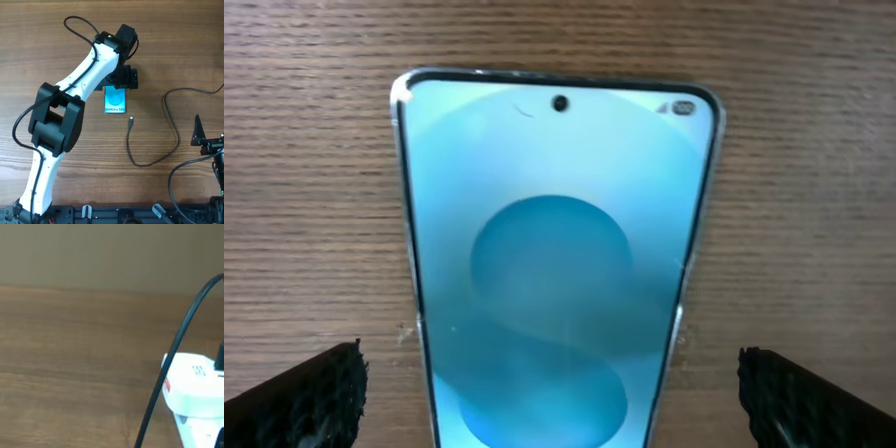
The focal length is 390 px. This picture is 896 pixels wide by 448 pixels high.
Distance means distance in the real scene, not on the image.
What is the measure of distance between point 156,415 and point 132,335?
151 mm

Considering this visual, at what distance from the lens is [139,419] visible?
0.392 metres

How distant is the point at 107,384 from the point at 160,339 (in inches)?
5.07

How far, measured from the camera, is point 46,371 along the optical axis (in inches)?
17.04

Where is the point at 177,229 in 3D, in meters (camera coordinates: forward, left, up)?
(0.612, -0.096, 0.161)

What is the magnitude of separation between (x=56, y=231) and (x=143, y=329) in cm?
20.0

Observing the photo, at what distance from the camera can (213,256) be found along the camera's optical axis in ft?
2.109

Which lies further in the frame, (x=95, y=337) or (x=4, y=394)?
(x=95, y=337)

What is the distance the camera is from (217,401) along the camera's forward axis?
0.358 m

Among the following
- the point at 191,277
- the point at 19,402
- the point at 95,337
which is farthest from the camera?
the point at 191,277

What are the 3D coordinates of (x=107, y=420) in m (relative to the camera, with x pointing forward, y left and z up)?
(0.383, 0.006, -0.079)

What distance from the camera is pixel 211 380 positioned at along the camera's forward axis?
0.363 meters

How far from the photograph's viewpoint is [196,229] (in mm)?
616

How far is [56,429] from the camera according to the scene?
14.21 inches

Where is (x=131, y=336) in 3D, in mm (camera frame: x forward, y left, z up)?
(527, -23, 0)

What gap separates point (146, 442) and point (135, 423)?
0.024m

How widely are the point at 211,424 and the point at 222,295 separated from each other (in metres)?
0.366

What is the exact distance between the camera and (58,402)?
0.393 m

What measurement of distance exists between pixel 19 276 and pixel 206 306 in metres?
0.293

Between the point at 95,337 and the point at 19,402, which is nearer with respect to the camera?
the point at 19,402

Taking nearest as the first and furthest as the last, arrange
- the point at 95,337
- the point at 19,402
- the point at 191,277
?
the point at 19,402 < the point at 95,337 < the point at 191,277

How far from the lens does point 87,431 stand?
36.5 centimetres
